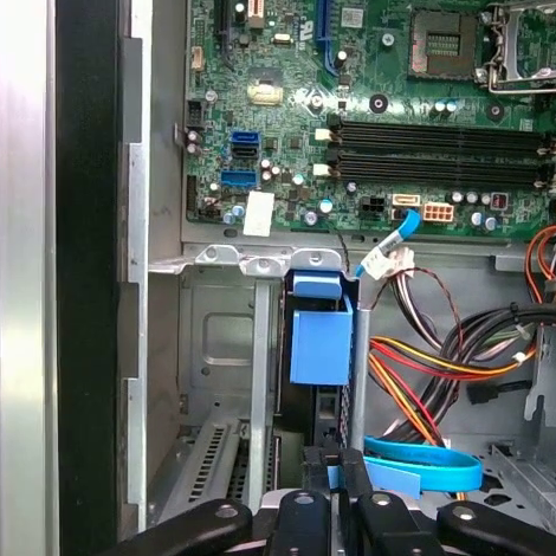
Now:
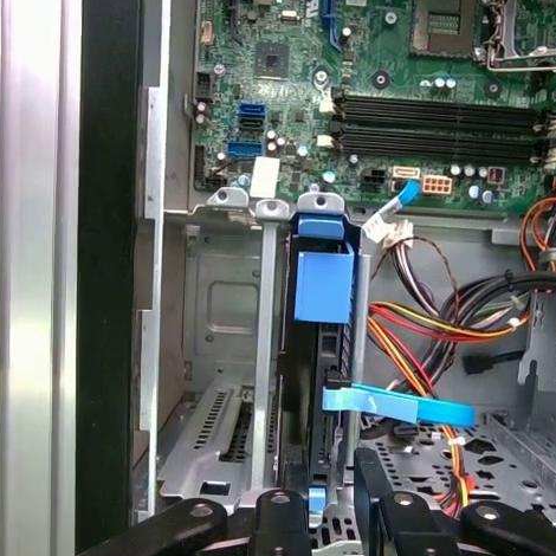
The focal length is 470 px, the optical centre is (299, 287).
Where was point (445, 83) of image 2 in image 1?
[445, 106]
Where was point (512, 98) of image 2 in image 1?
[515, 121]
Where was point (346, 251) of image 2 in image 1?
[344, 308]
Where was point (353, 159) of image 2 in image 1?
[350, 187]
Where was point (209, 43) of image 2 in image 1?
[200, 68]
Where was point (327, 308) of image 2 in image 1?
[324, 369]
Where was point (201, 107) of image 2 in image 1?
[192, 136]
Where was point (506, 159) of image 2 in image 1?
[510, 184]
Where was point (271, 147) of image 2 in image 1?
[266, 176]
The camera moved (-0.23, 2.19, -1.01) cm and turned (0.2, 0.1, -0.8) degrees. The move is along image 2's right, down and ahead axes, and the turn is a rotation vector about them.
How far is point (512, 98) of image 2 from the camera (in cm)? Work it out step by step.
Match in image 1: (515, 121)
Lens distortion: small
With the camera's turn undone = (515, 121) rotated by (-0.2, -0.1, 0.8) degrees = (516, 126)
Parallax in y = 126 - 98 = 28 px
Pixels from centre = 126 - 287 = -161 px
Depth = (focal length * move down - pixels from centre * move ahead) / parallax = (470 * 2.19 - (-161) * (-1.01)) / 28 = (1029.3 - 162.61) / 28 = 866.69 / 28 = 31.0 cm
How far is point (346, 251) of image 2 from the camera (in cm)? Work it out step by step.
Match in image 1: (344, 308)
Lens distortion: small
With the camera's turn undone = (344, 308) rotated by (-0.2, -0.1, 0.8) degrees = (343, 310)
Parallax in y = 310 - 251 = 59 px
Pixels from centre = 310 - 287 = 23 px
Depth = (focal length * move down - pixels from centre * move ahead) / parallax = (470 * 2.19 - 23 * (-1.01)) / 59 = (1029.3 - (-23.23)) / 59 = 1052.53 / 59 = 17.8 cm
